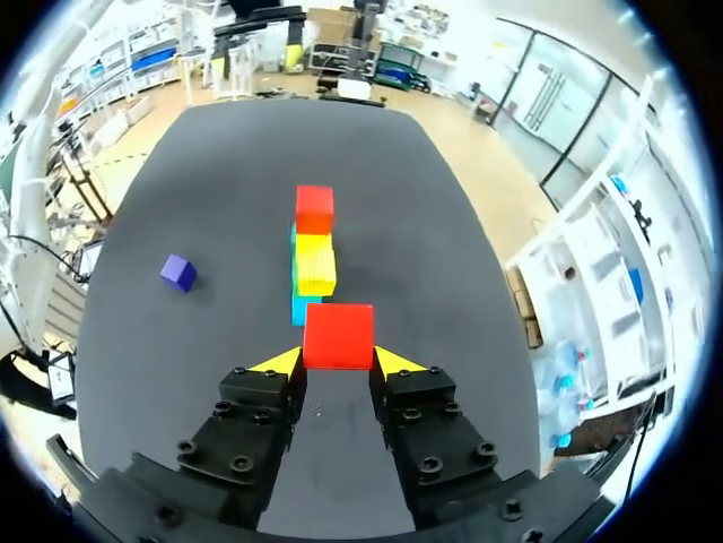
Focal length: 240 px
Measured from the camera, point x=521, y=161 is 278.7cm away.
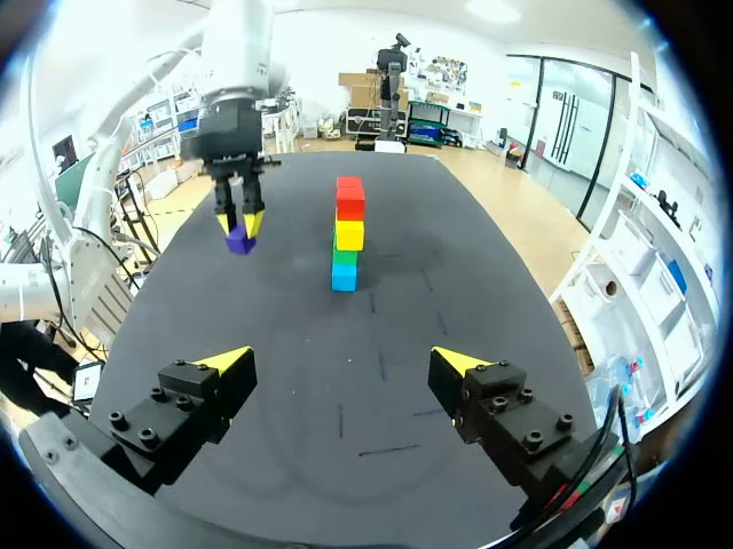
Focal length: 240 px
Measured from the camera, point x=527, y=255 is 163.9cm away.
